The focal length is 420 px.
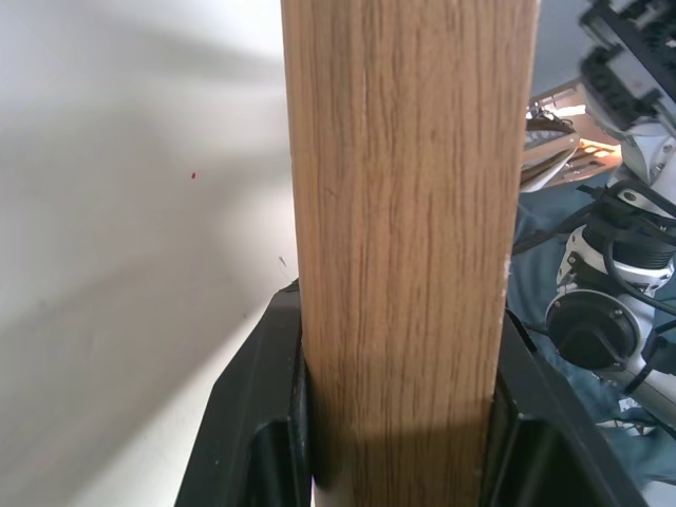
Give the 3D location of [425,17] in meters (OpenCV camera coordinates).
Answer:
(0.011, -0.029, 0.051)

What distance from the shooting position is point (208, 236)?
0.727 feet

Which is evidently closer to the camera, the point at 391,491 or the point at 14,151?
the point at 391,491

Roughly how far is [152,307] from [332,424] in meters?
0.140

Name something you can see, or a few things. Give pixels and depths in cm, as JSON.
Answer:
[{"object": "light wood rail", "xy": [407, 242], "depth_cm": 5.7}]

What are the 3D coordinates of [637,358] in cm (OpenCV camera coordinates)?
(21.8, 7.6, 29.9)

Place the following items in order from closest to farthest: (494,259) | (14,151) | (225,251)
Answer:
(494,259), (14,151), (225,251)

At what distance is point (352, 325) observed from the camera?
59 millimetres

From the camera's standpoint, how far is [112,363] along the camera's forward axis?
158 mm

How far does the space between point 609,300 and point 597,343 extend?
1.29 inches

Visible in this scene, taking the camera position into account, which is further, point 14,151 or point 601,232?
point 601,232

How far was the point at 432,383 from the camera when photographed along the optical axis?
61mm

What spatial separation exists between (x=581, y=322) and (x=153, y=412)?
28.8 centimetres

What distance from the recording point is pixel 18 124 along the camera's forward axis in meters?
0.153

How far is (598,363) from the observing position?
12.01 inches

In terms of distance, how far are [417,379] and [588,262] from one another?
0.309m

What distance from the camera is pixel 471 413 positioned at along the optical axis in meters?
0.062

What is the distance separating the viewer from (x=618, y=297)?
298 millimetres
